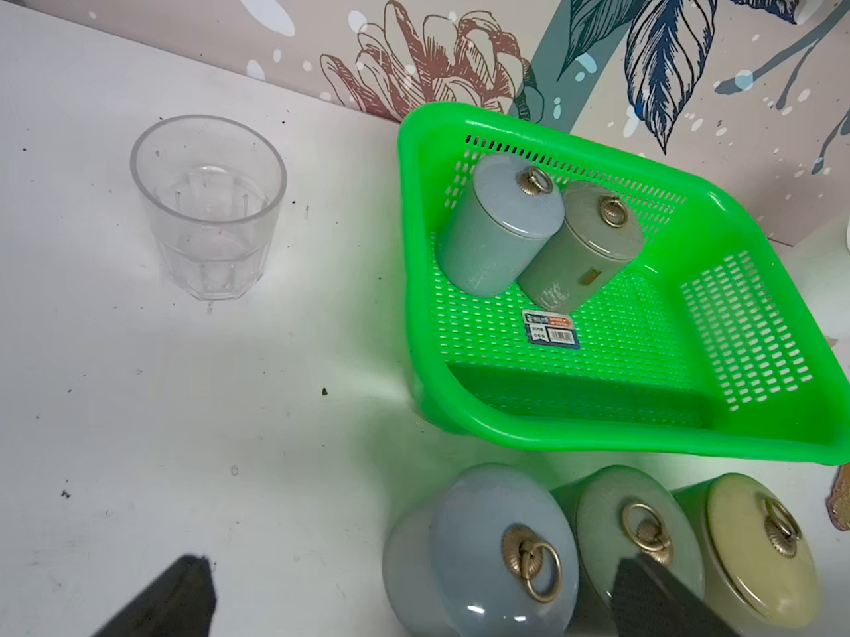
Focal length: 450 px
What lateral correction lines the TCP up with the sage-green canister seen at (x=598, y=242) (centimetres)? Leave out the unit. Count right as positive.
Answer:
13.6
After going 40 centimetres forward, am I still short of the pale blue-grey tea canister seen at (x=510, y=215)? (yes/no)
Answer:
no
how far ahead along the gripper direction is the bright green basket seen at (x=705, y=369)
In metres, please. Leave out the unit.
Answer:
0.299
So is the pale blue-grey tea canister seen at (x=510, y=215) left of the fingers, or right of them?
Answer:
right
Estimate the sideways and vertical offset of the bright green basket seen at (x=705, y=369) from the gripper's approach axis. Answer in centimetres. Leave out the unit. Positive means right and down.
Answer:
27.8, 14.7
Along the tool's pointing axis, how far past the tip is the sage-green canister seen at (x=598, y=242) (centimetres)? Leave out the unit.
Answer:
25.8
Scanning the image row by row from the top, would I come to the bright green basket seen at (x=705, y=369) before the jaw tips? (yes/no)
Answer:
yes
